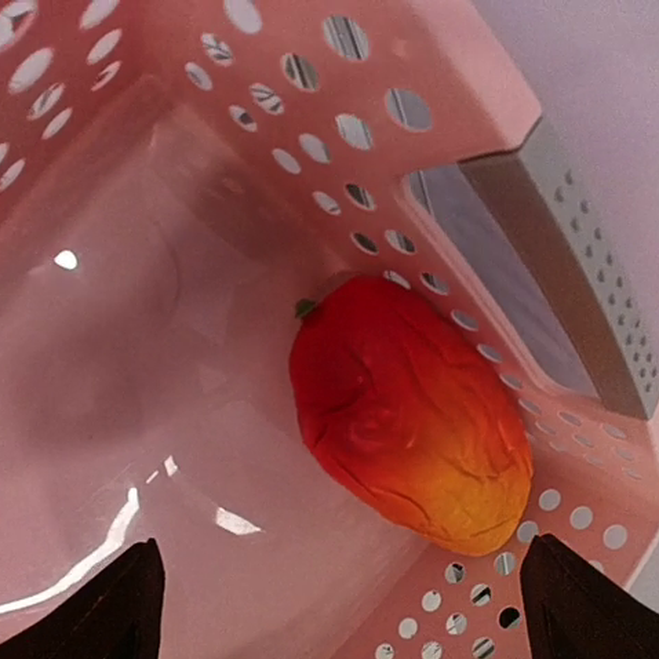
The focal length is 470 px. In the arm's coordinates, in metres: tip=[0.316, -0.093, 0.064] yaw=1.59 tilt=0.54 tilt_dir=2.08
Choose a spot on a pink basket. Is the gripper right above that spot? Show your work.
Pink basket: at (131, 178)
Where the gripper would land: (260, 469)
Gap right in the picture ≈ -0.030 m
Gap up in the picture ≈ 0.087 m
Picture right, in the arm's axes = (cos(yaw), sin(yaw)) = (cos(1.59), sin(1.59)) = (-0.019, 1.000)
Picture up, in the arm's axes = (-sin(yaw), cos(yaw)) = (-1.000, -0.019)
Move = gap right × picture right + gap up × picture up = -0.030 × (-0.019, 1.000) + 0.087 × (-1.000, -0.019) = (-0.086, -0.032) m
New position = tip + move = (0.316, -0.093) + (-0.086, -0.032) = (0.230, -0.125) m
Length of the move = √((-0.086)² + (-0.032)²) = 0.092 m
Lined up (within 0.02 m)? 0.092 ≥ 0.02, so no
